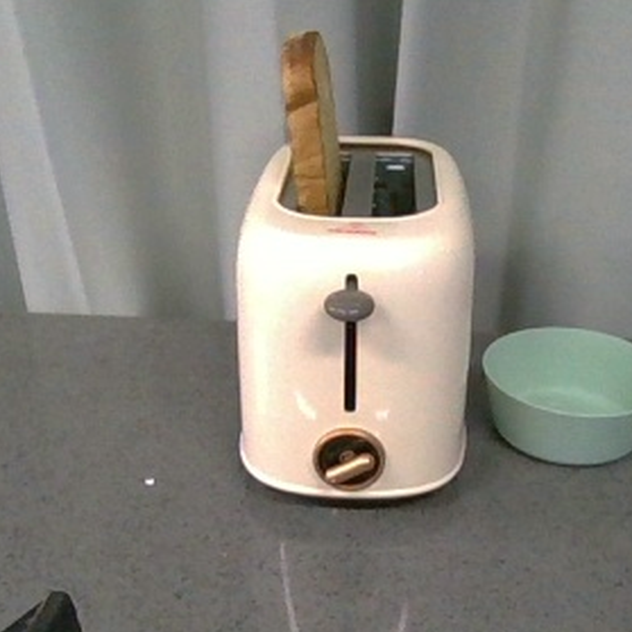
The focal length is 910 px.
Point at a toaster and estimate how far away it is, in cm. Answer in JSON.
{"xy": [356, 302], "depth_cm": 43.9}
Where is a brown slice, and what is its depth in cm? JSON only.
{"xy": [304, 60], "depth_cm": 48.7}
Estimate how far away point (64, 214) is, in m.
0.698
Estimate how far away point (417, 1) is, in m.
0.588
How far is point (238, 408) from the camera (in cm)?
63.6
